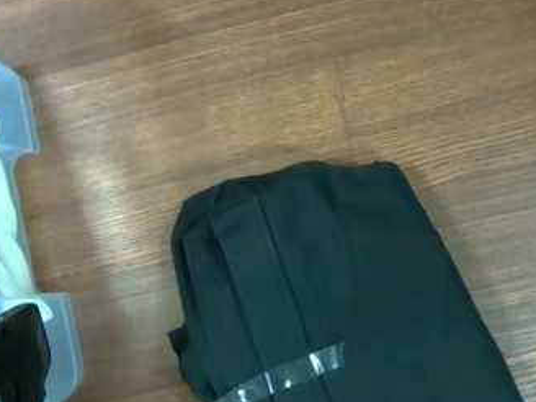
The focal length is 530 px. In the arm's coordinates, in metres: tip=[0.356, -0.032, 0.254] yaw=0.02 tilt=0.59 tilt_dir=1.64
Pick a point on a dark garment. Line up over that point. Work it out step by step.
Dark garment: at (312, 262)
Where the gripper would land: (328, 257)
Offset right in the picture ≈ -0.009 m
Offset up in the picture ≈ -0.003 m
Picture right, in the arm's axes = (cos(yaw), sin(yaw)) = (cos(0.02), sin(0.02)) = (1.000, 0.020)
Picture up, in the arm's axes = (-sin(yaw), cos(yaw)) = (-0.020, 1.000)
Move = offset right × picture right + offset up × picture up = -0.009 × (1.000, 0.020) + (-0.003) × (-0.020, 1.000) = (-0.009, -0.003) m
New position = tip + move = (0.356, -0.032) + (-0.009, -0.003) = (0.347, -0.035) m
Distance to move = √((-0.009)² + (-0.003)²) = 0.009 m
Lined up already (within 0.02 m)? 0.009 < 0.02, so yes
